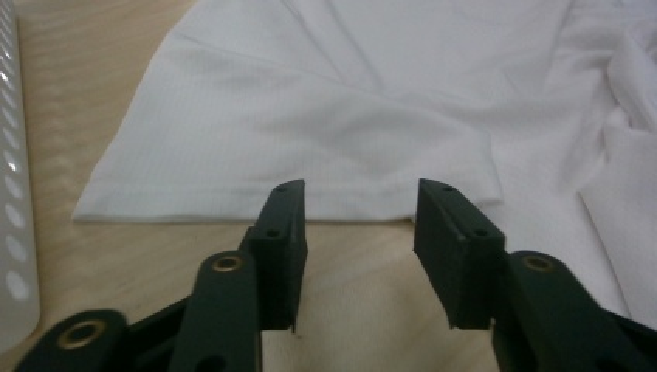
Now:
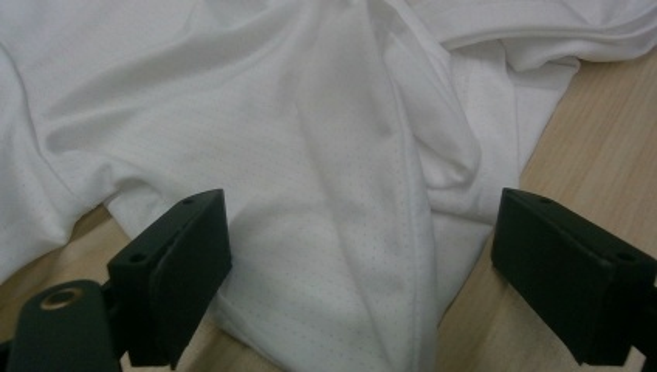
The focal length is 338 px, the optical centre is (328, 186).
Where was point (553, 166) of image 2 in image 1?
out of view
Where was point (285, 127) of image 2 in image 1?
[563, 202]
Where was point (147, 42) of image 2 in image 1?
[431, 89]
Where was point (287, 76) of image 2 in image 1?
[560, 154]
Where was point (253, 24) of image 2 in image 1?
[525, 97]
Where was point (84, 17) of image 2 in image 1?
[375, 55]
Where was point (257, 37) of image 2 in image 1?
[529, 111]
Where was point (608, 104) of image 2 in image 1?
out of view
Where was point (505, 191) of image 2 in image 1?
on the gripper
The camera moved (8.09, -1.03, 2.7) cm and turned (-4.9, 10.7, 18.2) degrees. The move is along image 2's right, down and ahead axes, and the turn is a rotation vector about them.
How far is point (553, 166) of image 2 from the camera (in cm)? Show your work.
In image 1: out of view, so can't triangulate
Depth by eye ≈ 11.5 cm
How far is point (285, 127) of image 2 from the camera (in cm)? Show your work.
In image 1: (563, 202)
Lens distortion: small
With the camera's turn undone = (563, 202) rotated by (4.9, -10.7, -18.2) degrees = (471, 115)
Disparity in x = 471 - 285 = 186 px
Pixels from centre = 471 - 328 = 143 px
Depth = (focal length × move right - pixels from centre × move ahead) / disparity = (338 × 8.09 - 143 × 2.7) / 186 = (2734.42 - 386.1) / 186 = 2348.32 / 186 = 12.6 cm
